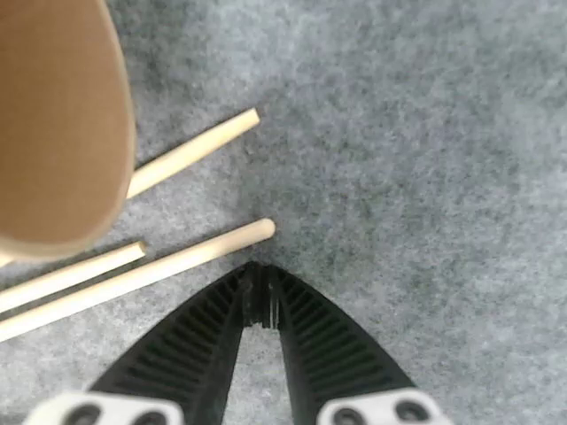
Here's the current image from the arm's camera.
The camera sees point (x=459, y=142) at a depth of 14.1 cm.
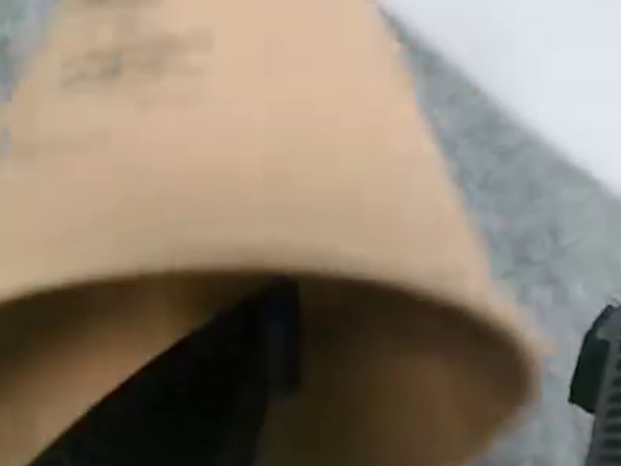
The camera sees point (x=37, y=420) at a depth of 11.6 cm.
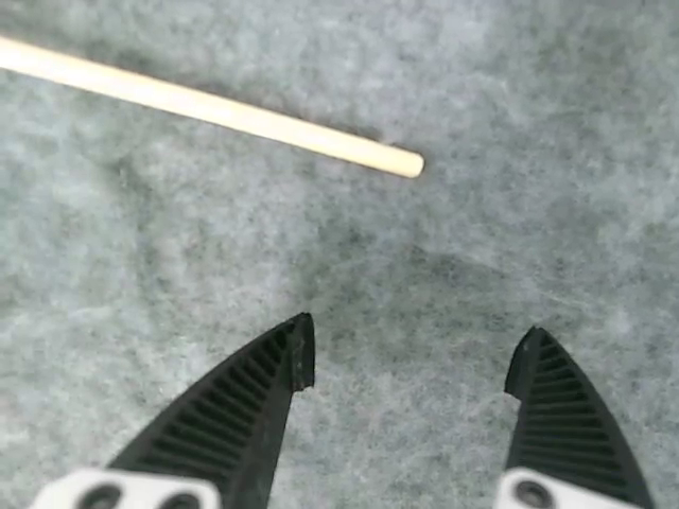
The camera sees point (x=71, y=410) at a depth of 12.9 cm.
